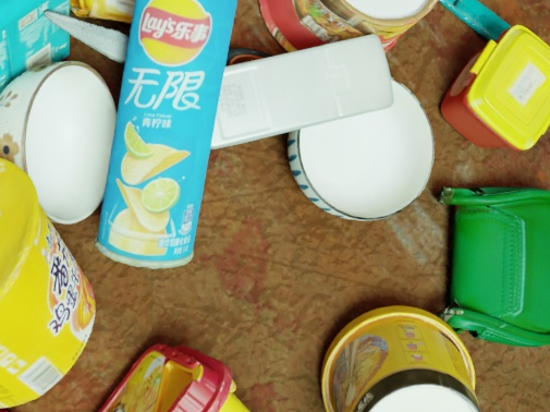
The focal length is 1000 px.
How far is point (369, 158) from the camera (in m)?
0.763
